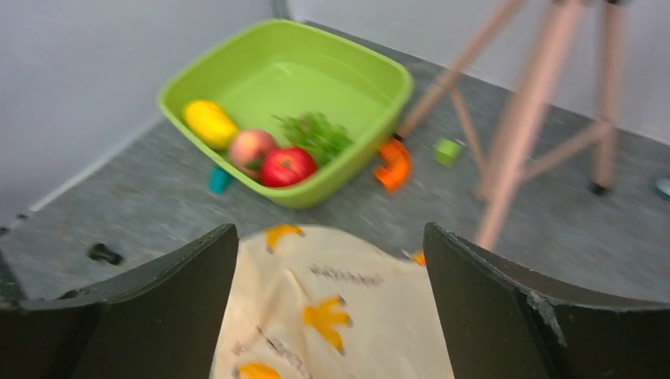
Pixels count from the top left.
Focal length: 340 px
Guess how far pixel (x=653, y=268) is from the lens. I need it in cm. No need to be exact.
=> approximately 37 cm
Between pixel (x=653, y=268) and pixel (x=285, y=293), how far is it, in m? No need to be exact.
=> approximately 0.40 m
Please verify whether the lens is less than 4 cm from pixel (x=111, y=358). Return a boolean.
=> false
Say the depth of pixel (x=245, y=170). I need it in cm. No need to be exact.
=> approximately 45 cm
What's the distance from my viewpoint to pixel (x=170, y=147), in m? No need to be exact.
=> approximately 0.58 m
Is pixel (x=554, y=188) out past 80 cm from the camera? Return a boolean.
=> false
